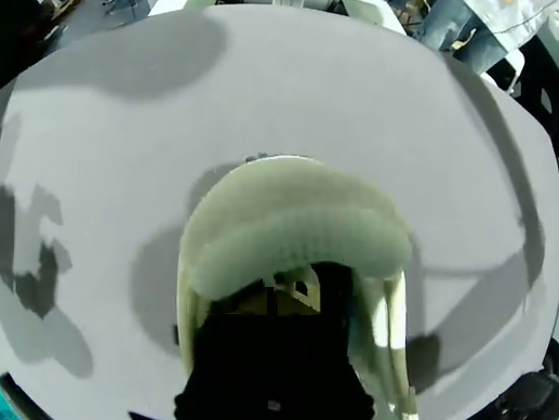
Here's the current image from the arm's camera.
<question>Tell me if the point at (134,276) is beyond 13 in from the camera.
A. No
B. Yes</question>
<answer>A. No</answer>
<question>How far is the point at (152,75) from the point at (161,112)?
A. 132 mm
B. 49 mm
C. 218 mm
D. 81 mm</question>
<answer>B. 49 mm</answer>
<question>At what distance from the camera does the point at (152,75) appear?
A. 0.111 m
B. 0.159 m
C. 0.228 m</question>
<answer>B. 0.159 m</answer>
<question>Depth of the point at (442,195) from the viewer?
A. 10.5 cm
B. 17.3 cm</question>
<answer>B. 17.3 cm</answer>
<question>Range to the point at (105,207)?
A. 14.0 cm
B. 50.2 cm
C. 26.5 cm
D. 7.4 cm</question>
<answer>A. 14.0 cm</answer>
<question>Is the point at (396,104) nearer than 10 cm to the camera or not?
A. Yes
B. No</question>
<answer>B. No</answer>
